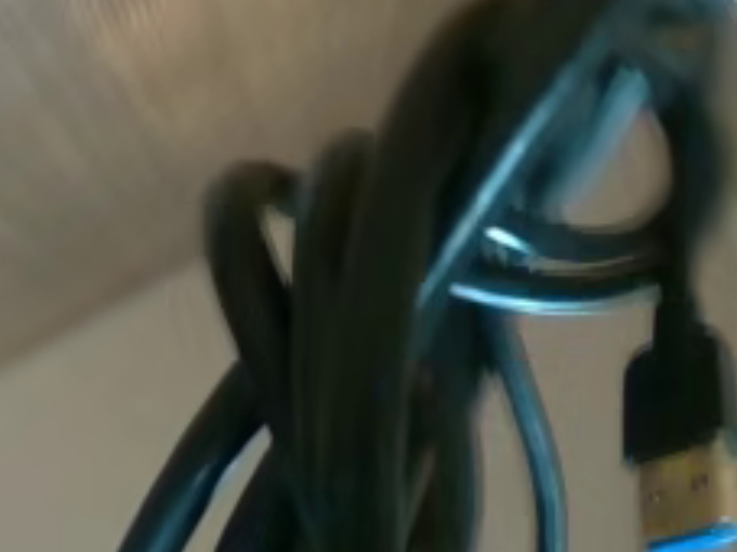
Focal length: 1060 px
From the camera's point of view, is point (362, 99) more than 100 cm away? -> No.
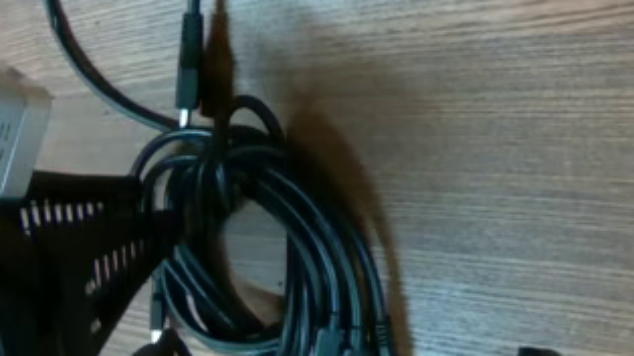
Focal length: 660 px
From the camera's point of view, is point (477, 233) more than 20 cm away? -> Yes.
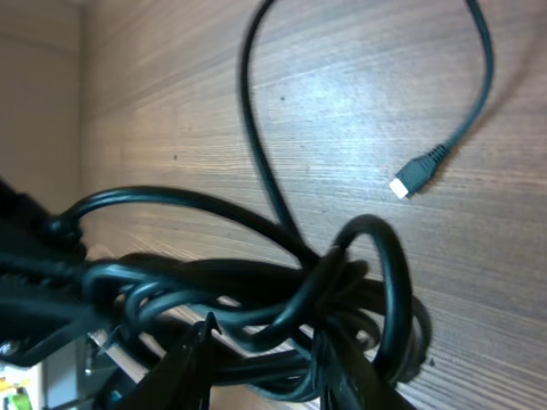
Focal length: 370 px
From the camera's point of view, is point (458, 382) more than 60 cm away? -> No.
